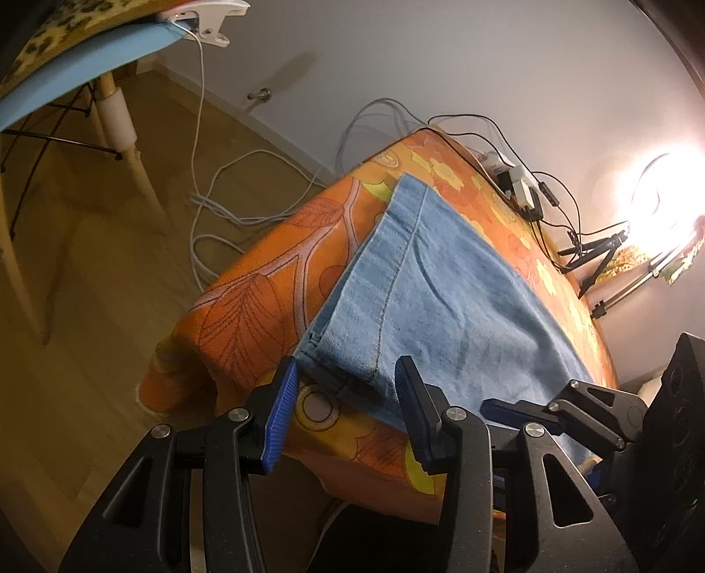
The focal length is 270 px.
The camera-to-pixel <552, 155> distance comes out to 40.9 centimetres.
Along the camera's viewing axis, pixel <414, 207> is 23.0 centimetres out.
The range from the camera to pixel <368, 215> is 20.8 centimetres.
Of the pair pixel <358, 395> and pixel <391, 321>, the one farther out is pixel <391, 321>.
